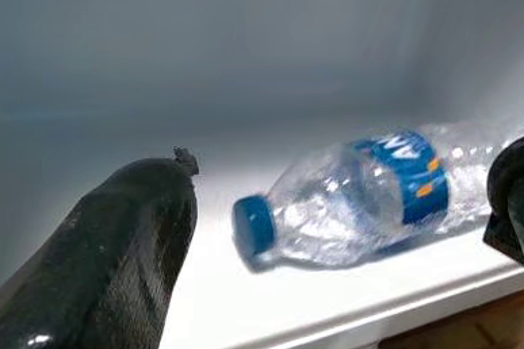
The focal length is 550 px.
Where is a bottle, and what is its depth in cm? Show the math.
Pixel: (354, 199)
Endpoints: (366, 140), (391, 245)
Size in pixels = √((391 − 366)² + (245 − 140)²) = 108 px
Real size ≈ 6.6 cm
Depth = focal length × real size / size in pixels = 550 × 6.6 / 108 = 33.6 cm
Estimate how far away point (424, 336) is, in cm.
31.5
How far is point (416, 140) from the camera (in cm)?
34.1
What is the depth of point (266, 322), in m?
0.26
